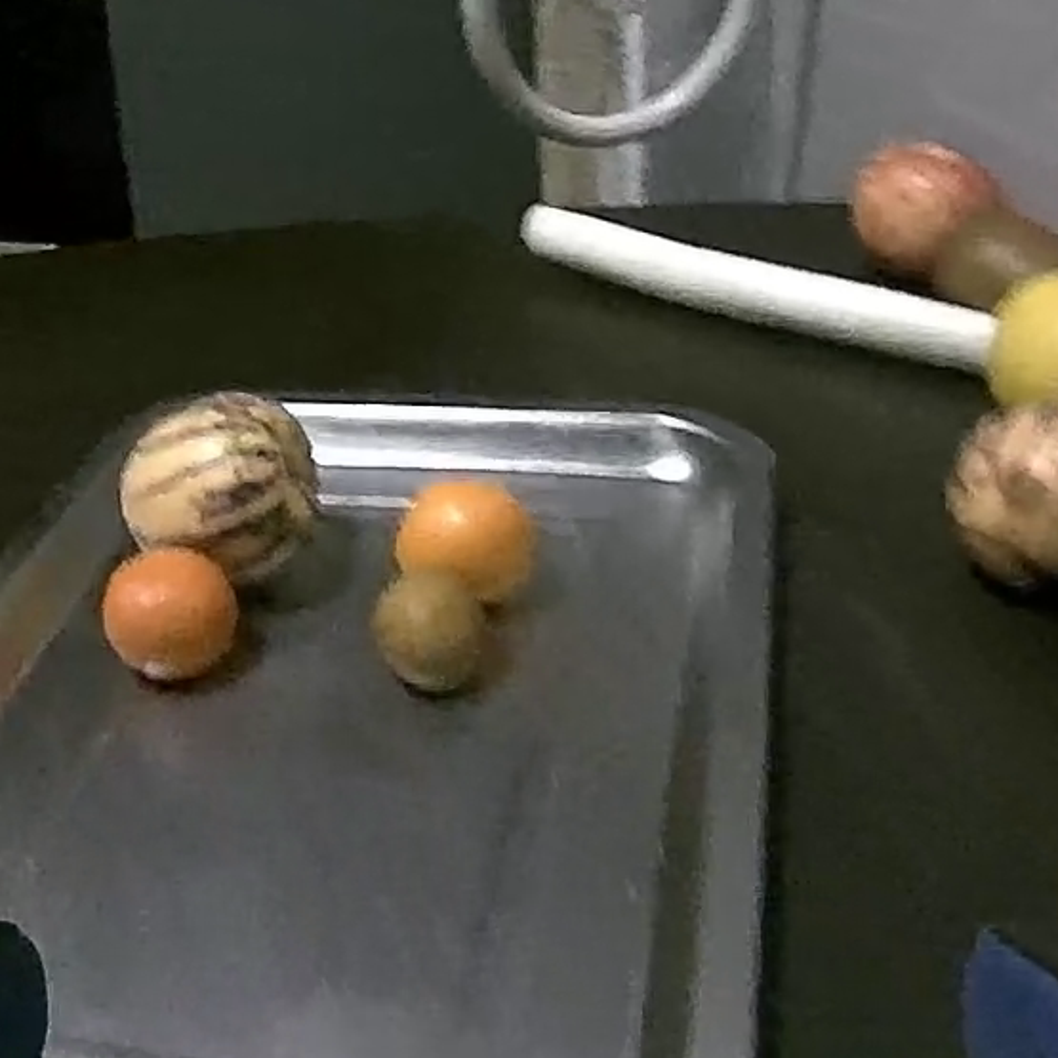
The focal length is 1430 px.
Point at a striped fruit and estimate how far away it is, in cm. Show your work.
Pixel: (206, 477)
Edges: (150, 427), (285, 561)
Size in the image = √((285 - 150)² + (561 - 427)²) = 190 px
Physical size ≈ 5.1 cm
Distance = focal length · physical size / size in the image = 1430 · 5.1 / 190 = 38.4 cm
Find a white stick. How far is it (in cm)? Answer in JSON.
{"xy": [748, 288], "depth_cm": 51.4}
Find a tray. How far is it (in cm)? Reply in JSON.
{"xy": [397, 976], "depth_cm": 26.8}
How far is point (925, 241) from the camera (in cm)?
53.8
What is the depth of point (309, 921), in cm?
28.1
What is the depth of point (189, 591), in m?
0.340
